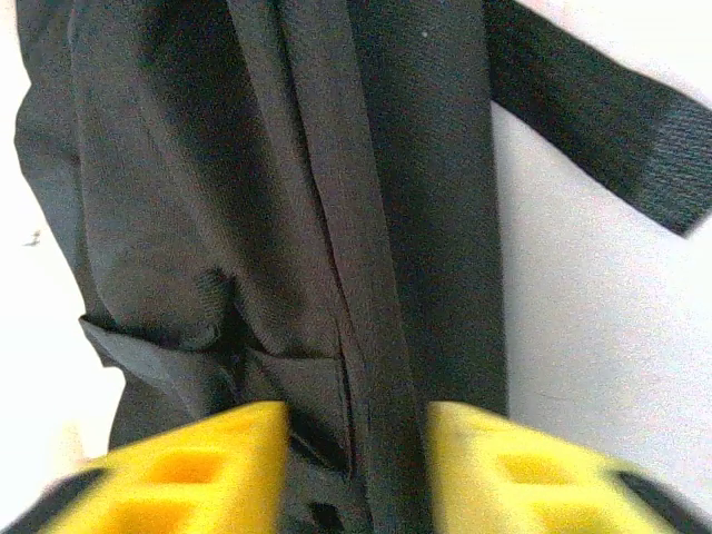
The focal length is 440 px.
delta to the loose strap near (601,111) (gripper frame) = right by 7cm, up by 6cm, forward by 6cm
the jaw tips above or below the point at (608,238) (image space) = below
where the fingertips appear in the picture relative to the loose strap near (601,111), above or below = below
